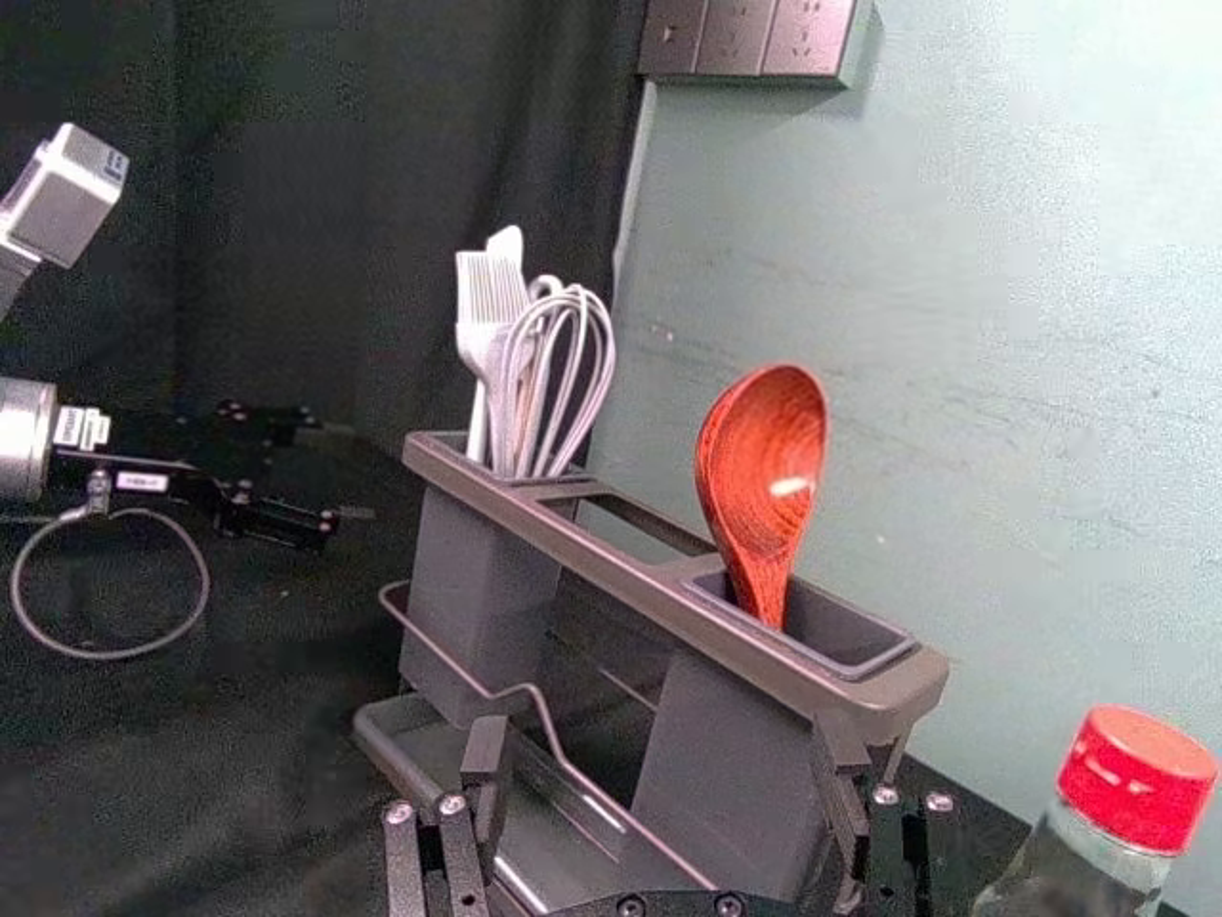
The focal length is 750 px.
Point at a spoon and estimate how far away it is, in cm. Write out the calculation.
Location: (760, 440)
Opposite edges: (731, 578), (779, 366)
Apparent size = sqrt((779 - 731)^2 + (578 - 366)^2) = 217 px
Physical size: about 7.3 cm
Depth = focal length * physical size / apparent size = 750 * 7.3 / 217 = 25.2 cm
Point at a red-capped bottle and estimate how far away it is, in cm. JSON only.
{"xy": [1135, 782], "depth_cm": 18.1}
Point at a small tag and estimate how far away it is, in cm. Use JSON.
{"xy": [128, 478], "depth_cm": 36.1}
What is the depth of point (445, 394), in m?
0.954
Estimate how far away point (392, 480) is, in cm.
73.3
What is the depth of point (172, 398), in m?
0.781
